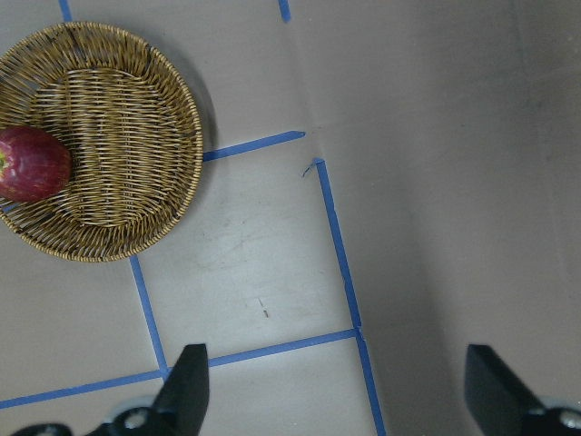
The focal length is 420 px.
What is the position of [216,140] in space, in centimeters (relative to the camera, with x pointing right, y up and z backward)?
(-8.6, 8.9, -47.4)

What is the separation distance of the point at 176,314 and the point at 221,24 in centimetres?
33.4

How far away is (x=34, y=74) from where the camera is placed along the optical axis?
0.458 m

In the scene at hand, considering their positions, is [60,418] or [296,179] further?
[60,418]

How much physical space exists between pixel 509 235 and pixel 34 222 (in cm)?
52.9

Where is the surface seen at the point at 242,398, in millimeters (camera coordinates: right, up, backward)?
(-60, -214, -505)

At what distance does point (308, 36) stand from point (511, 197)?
28.4 centimetres

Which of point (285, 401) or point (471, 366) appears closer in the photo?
point (471, 366)

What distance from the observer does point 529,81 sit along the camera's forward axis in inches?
17.75

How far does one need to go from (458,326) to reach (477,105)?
248mm

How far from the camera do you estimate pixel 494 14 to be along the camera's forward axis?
445 millimetres

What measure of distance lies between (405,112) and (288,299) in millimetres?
248

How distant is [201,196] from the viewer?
1.579ft

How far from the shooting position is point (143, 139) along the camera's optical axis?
47.1 centimetres

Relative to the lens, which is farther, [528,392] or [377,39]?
[377,39]

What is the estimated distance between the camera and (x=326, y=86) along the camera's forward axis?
462 millimetres

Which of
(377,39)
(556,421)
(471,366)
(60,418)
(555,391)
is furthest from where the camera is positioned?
(60,418)

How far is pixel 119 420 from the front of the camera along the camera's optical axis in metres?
0.102

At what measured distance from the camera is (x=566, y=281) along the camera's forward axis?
0.471 m

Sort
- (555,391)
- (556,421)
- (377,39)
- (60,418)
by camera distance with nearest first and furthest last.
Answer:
(556,421)
(377,39)
(555,391)
(60,418)

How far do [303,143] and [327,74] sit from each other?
79 mm

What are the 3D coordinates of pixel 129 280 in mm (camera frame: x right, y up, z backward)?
(-192, -71, -495)

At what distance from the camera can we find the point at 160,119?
46.8cm
